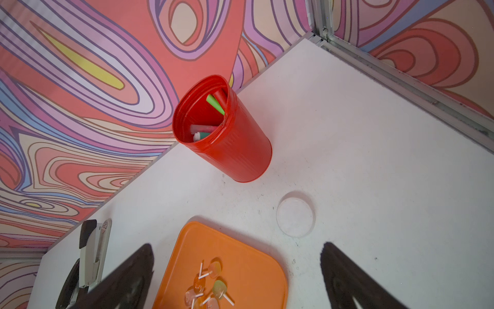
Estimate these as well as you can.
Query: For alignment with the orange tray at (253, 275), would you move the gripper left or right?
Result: Right, that's it.
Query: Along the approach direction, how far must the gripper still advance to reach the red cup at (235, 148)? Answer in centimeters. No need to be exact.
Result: Approx. 16 centimeters.
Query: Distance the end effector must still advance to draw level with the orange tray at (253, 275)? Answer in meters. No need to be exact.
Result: About 0.10 meters.
